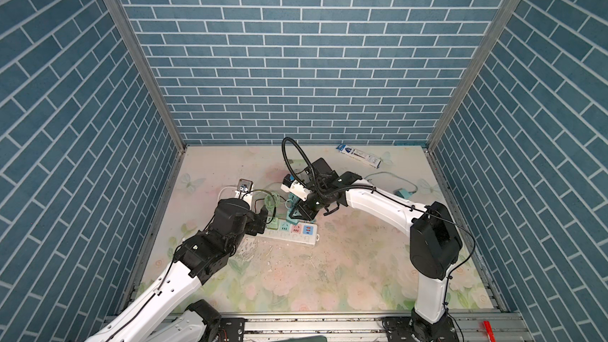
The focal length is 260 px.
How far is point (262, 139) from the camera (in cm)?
125.6
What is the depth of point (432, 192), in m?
1.083
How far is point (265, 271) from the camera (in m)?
0.869
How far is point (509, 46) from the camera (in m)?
0.832
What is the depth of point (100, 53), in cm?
76.7
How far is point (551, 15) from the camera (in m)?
0.692
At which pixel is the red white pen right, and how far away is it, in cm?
(487, 324), 76.0 cm
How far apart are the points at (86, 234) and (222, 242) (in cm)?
43.9
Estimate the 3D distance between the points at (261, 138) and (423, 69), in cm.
73.6
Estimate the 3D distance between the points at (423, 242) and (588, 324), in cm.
49.6
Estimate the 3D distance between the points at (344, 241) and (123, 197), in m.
0.760
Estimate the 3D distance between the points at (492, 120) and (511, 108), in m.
0.085
